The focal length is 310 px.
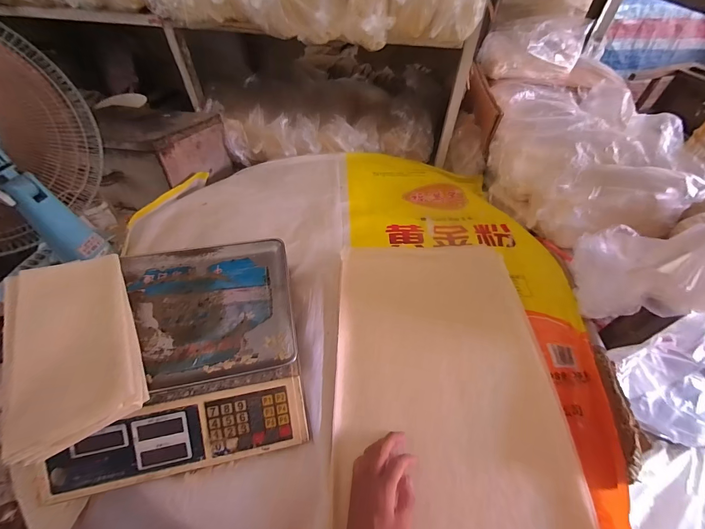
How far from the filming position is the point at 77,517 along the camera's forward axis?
1.360ft

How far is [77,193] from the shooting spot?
62.2 cm

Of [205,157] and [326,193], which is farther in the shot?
[205,157]

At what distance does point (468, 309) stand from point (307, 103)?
0.754m

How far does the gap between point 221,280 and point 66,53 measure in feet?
4.286

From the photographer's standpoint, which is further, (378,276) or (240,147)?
(240,147)

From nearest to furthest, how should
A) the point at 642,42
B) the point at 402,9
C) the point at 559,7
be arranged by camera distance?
the point at 402,9 → the point at 559,7 → the point at 642,42

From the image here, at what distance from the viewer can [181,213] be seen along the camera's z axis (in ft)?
2.383

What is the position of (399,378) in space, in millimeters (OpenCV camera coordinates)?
(74, 180, 484)

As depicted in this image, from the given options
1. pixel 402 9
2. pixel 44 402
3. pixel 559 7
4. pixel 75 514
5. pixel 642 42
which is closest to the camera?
pixel 44 402

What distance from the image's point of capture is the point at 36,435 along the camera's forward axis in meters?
0.314

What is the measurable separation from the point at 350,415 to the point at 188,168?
28.73 inches

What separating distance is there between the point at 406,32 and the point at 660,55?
6.367ft

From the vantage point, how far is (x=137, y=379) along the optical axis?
0.353 meters

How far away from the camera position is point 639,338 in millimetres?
472

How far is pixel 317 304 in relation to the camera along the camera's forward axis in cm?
55.4

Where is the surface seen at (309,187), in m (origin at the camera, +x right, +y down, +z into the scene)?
(-0.109, -0.196, 0.777)

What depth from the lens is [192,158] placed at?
0.811m

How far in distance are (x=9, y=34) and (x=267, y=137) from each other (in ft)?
1.683

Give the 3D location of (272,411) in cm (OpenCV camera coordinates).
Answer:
(-11.0, 20.1, 41.9)

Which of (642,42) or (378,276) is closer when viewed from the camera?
(378,276)

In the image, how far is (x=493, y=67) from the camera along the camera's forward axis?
97.3cm

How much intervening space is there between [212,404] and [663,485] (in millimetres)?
922
